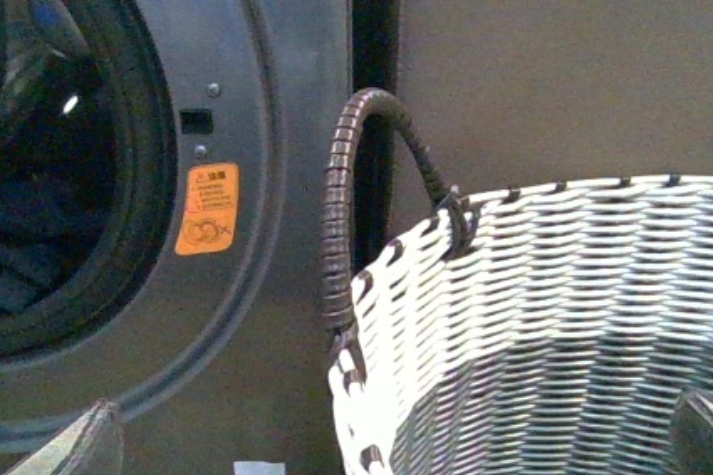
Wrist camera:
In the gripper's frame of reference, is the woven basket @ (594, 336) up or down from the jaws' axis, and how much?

Down by 8.2 inches.

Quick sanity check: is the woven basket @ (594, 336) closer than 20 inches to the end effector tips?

Yes.

